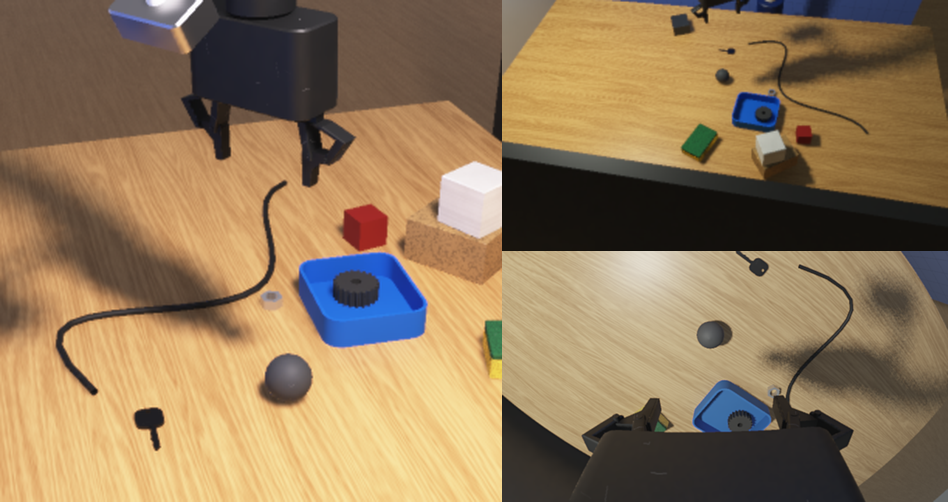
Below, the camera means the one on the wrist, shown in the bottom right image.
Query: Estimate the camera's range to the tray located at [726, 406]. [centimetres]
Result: about 40.0 cm
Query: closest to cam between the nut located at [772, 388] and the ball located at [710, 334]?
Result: the ball
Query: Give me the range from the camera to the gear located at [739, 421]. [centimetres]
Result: about 39.4 cm
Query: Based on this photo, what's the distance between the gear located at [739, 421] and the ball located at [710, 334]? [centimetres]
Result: about 16.9 cm
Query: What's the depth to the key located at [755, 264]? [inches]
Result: about 11.4 in
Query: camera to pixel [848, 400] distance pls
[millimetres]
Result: about 399 mm
